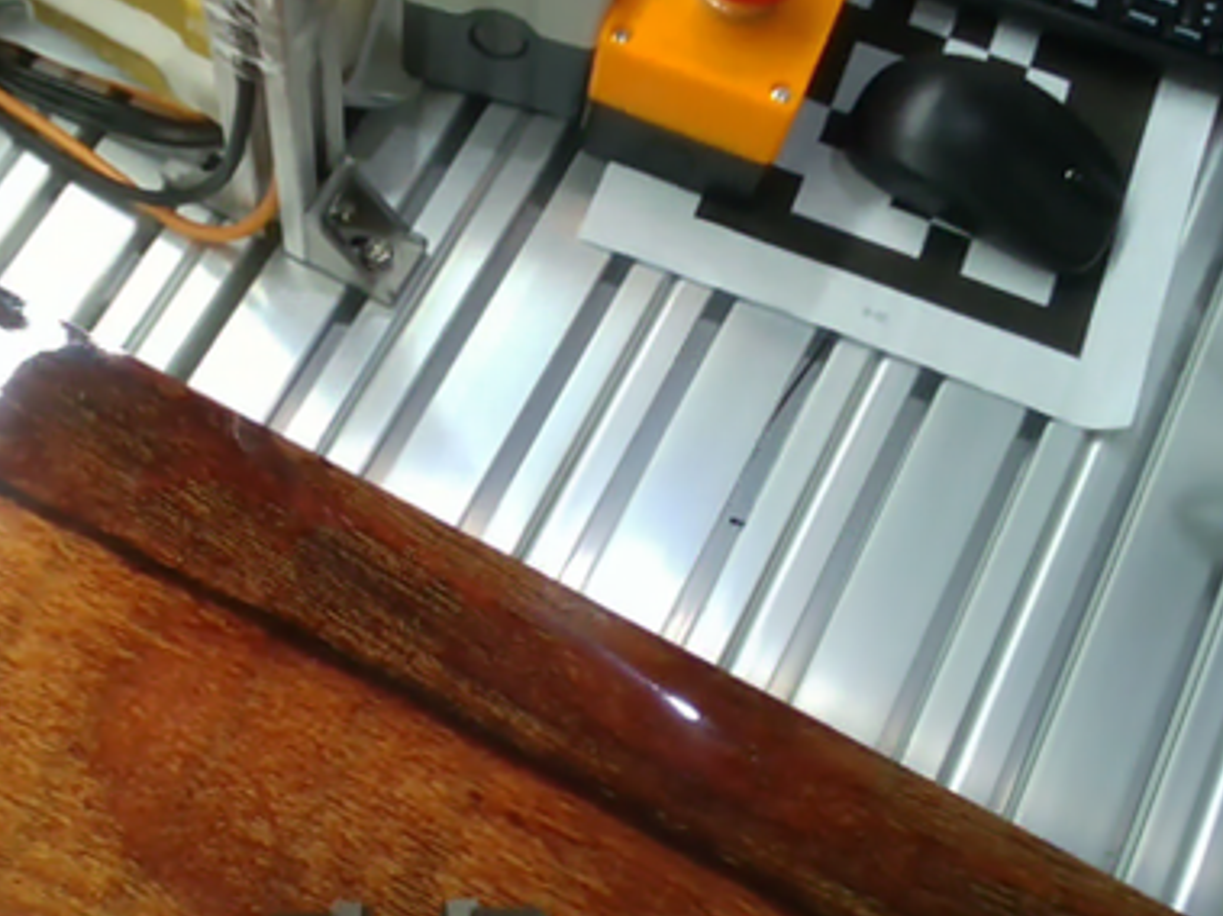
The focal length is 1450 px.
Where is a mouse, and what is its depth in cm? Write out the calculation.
Pixel: (969, 143)
Edge pixels: (862, 94), (1122, 208)
Size in the image = sqrt((1122 - 862)**2 + (208 - 94)**2) = 284 px
Actual size ~ 10.3 cm
Depth = focal length * actual size / size in the image = 1450 * 10.3 / 284 = 52.6 cm
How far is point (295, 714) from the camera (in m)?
0.483
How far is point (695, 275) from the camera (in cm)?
54.3
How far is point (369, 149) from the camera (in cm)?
55.7
